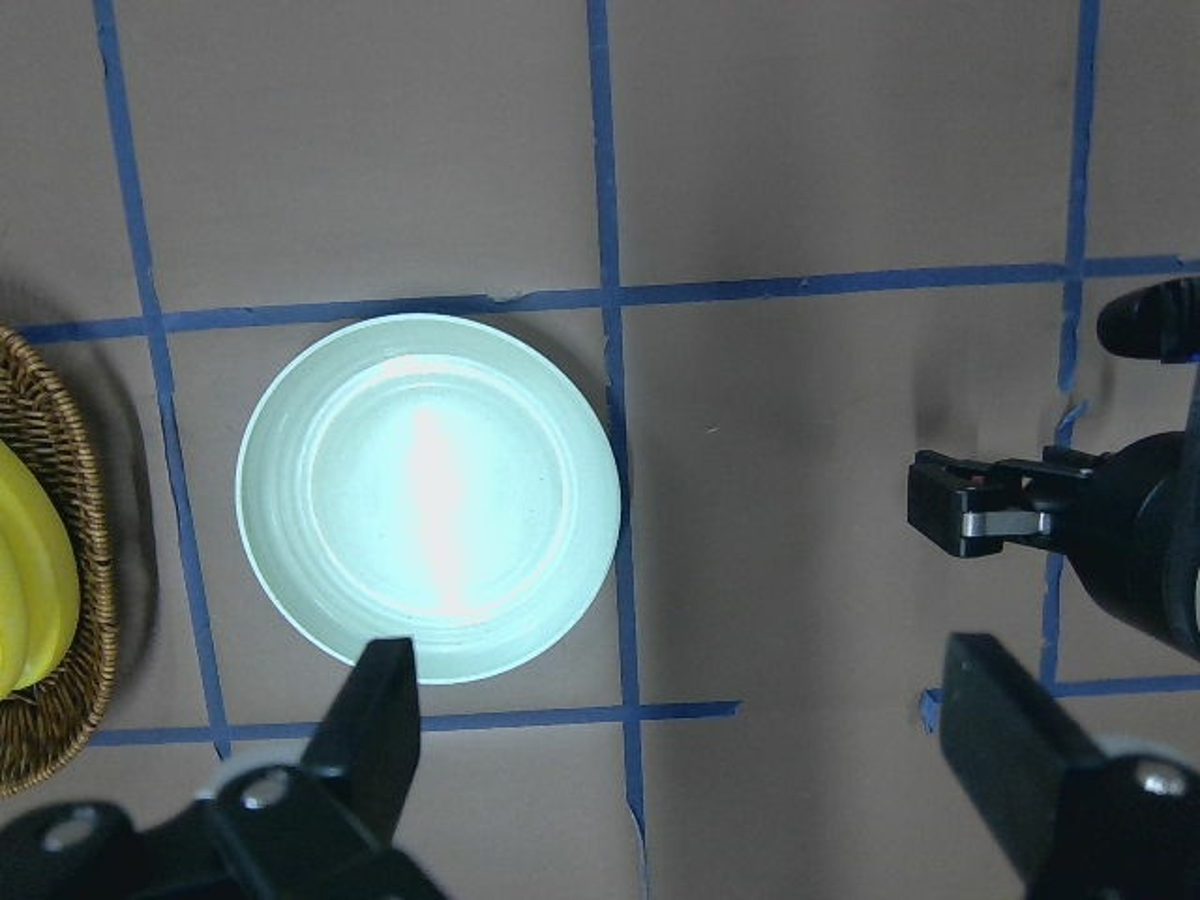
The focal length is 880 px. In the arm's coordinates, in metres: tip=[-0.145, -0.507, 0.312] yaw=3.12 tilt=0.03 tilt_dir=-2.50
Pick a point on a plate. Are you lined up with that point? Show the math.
Plate: at (426, 488)
Where the gripper would land: (637, 408)
Error right in the image ≈ -0.114 m
Error up in the image ≈ -0.039 m
Image right, in the arm's axes = (cos(yaw), sin(yaw)) = (cos(3.12), sin(3.12)) = (-1.000, 0.022)
Image up, in the arm's axes = (-sin(yaw), cos(yaw)) = (-0.022, -1.000)
Move = error right × image right + error up × image up = -0.114 × (-1.000, 0.022) + (-0.039) × (-0.022, -1.000) = (0.115, 0.036) m
New position = tip + move = (-0.145, -0.507) + (0.115, 0.036) = (-0.030, -0.471) m
Length of the move = √(0.115² + 0.036²) = 0.121 m
Lined up (within 0.02 m)? 0.121 ≥ 0.02, so no
